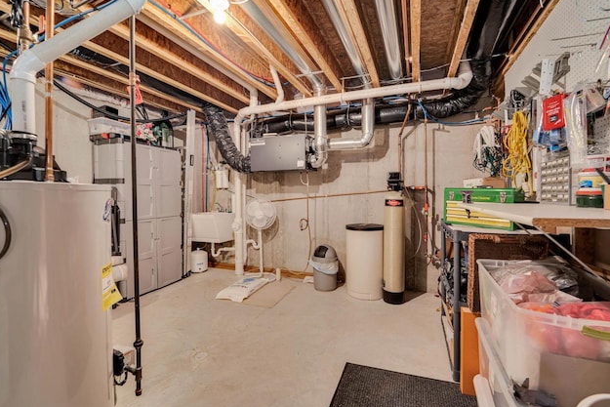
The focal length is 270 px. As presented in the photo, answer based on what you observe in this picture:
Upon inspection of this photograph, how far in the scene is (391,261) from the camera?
298cm

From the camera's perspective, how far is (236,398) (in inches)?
64.1

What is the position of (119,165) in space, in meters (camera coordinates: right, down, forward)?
(-2.06, -0.42, 3.05)

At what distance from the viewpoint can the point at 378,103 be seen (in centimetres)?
331

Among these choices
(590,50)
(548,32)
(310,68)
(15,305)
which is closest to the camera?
(15,305)

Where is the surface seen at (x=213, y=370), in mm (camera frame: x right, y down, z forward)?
(-631, 1149, 1884)

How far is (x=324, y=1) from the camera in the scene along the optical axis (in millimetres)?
1799

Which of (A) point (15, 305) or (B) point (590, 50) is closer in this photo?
(A) point (15, 305)

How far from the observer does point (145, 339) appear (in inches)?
89.6

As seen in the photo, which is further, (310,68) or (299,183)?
(299,183)

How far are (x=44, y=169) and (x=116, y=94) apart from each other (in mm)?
3044

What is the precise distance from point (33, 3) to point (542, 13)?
330cm

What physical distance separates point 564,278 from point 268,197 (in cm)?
341

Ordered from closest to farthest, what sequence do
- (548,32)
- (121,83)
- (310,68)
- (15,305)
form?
(15,305)
(548,32)
(310,68)
(121,83)

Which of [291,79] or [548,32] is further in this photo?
[291,79]

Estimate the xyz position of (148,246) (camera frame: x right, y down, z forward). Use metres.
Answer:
(-1.91, 0.53, 3.36)

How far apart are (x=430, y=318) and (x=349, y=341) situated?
927 millimetres

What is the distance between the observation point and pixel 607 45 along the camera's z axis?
1.14 m

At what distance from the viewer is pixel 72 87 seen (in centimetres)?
311

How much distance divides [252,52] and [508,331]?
116 inches

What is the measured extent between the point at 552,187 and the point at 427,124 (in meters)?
2.04

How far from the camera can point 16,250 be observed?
0.86 meters

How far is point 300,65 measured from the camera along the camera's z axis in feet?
8.64
